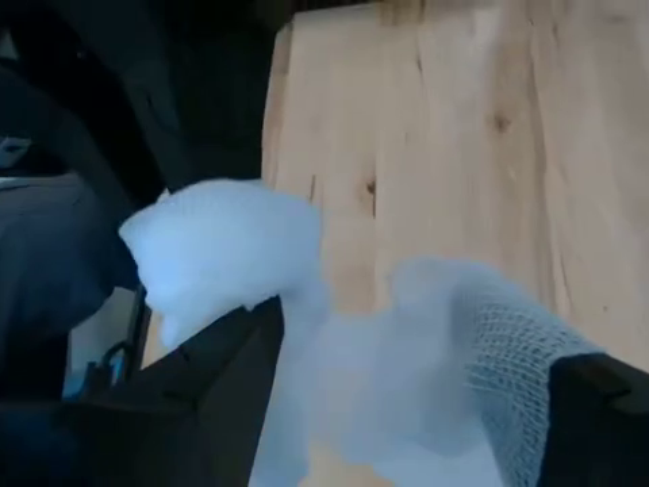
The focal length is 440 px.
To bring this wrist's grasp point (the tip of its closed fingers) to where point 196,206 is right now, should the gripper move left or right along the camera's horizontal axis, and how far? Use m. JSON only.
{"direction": "left", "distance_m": 0.041}

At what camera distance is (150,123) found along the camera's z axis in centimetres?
10.7

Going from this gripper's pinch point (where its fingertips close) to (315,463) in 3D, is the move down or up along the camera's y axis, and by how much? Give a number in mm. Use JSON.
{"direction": "down", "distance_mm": 131}

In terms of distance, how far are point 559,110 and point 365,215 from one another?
0.175 meters

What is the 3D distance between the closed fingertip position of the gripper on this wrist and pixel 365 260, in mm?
231

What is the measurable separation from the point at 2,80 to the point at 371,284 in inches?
10.23

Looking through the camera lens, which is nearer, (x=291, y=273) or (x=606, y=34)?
(x=291, y=273)

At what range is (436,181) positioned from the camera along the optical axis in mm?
348

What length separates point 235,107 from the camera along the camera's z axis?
0.103 metres

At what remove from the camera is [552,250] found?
30.7cm

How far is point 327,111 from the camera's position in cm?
39.7

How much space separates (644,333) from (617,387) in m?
0.273

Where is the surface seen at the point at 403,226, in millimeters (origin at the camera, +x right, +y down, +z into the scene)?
(62, -13, 341)

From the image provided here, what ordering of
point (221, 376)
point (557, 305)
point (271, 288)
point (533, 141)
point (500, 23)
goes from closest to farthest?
point (221, 376)
point (271, 288)
point (557, 305)
point (533, 141)
point (500, 23)

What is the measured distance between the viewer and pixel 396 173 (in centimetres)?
35.8

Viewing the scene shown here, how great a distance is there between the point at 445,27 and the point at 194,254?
0.389m

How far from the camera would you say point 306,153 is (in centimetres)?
38.7

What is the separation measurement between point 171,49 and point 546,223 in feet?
0.966

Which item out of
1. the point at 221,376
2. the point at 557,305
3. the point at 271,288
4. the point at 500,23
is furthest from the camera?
the point at 500,23

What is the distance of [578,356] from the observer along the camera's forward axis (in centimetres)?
7.0

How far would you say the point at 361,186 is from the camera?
1.189 feet

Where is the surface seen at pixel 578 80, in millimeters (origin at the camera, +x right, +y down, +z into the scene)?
(205, -132, 348)

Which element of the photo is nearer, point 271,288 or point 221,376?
point 221,376

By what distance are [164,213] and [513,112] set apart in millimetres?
330

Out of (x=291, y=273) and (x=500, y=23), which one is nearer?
(x=291, y=273)

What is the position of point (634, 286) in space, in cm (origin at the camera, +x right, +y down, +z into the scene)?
(20.6, 2.8, 28.6)

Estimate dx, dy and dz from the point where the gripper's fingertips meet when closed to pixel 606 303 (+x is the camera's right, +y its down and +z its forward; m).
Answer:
(0.176, 0.022, 0.178)
